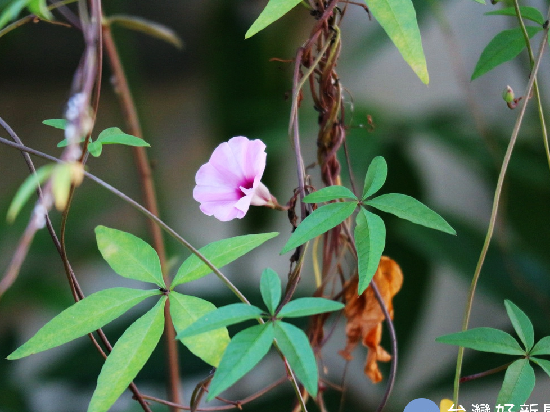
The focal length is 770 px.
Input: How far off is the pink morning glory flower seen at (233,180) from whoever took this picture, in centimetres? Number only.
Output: 26
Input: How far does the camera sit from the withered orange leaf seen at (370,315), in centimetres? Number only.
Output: 28
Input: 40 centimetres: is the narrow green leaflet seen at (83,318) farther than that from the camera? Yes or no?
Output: no
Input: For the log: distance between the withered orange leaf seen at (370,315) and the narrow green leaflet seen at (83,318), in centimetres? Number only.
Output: 11
